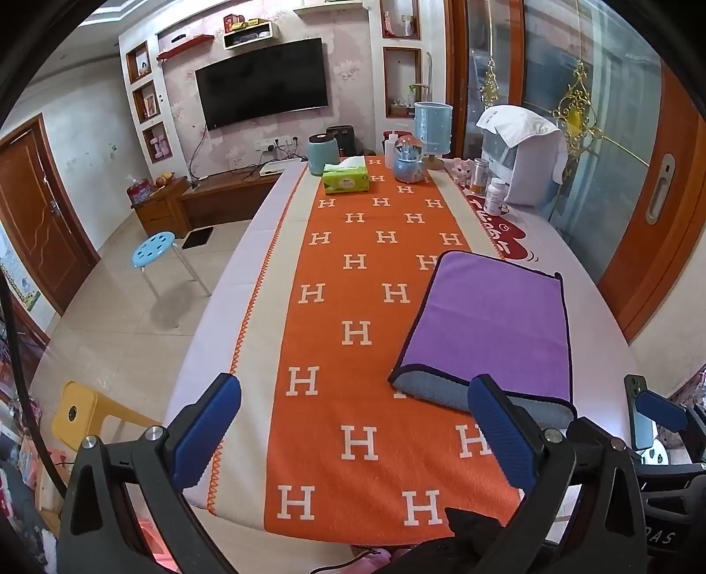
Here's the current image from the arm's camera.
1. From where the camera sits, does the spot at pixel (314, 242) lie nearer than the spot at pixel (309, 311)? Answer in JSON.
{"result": false}
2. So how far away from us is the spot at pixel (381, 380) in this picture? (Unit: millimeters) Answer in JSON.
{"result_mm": 371}
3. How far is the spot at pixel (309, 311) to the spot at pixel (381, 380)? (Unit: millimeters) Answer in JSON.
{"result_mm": 176}
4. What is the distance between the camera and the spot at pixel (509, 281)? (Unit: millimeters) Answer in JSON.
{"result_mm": 481}
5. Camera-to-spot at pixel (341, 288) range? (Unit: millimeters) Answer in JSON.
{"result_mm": 500}
